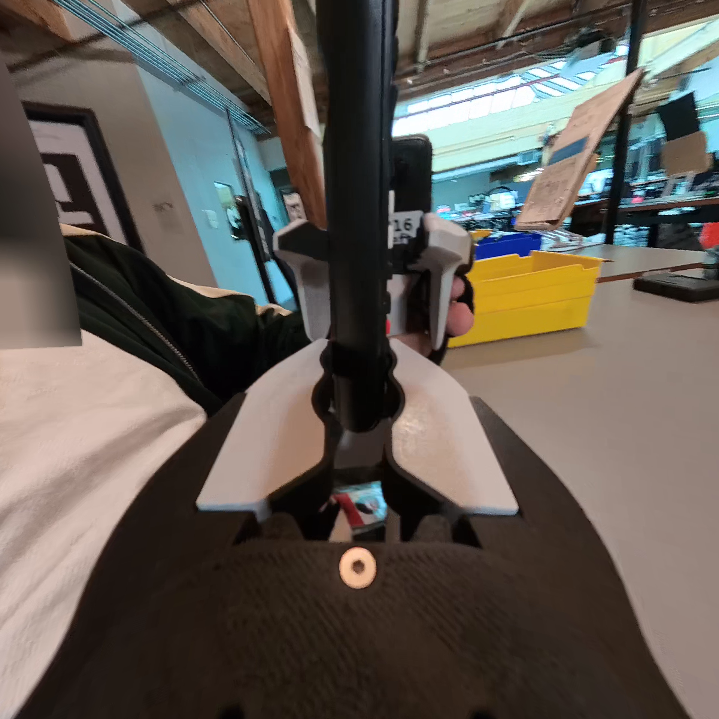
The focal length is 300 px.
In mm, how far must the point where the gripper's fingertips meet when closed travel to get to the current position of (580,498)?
204

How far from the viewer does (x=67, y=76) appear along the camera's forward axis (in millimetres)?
3083

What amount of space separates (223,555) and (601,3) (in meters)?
7.07

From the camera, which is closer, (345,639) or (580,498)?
(345,639)

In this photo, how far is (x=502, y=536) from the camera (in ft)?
0.20

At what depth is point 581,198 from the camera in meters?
4.46

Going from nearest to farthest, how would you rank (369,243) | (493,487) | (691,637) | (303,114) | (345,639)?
(345,639), (493,487), (369,243), (691,637), (303,114)

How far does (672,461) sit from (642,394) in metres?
0.10

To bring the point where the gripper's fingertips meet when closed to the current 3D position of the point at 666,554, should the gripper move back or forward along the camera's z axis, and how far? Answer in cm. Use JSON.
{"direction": "forward", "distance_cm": 2.9}

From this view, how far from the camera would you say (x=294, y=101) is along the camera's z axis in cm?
155.3

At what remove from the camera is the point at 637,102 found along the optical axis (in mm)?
4920

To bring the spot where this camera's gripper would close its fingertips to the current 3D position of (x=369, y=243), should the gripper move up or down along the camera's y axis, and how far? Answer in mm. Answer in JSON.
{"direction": "up", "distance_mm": 29}

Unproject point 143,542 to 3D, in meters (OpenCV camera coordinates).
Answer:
(-0.041, 0.034, 0.057)

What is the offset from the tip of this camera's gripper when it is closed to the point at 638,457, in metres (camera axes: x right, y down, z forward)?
(0.221, 0.085, 0.093)

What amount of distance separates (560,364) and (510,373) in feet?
0.20

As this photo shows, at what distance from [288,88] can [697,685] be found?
6.975ft

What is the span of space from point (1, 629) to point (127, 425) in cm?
11.5

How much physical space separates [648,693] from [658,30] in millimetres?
7680

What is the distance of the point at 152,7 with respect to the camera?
3.09m

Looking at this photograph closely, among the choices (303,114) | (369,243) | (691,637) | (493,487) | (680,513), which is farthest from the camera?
(303,114)

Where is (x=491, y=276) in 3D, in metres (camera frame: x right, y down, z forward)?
(0.279, -0.175, 0.637)

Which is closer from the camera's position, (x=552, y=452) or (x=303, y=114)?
(x=552, y=452)

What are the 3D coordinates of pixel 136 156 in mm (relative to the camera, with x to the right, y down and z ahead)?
(-2488, -2259, 3360)

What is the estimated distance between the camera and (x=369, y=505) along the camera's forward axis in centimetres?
30.6

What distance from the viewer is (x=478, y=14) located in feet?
13.43

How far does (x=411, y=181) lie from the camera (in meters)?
0.22

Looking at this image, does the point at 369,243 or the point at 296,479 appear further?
the point at 369,243
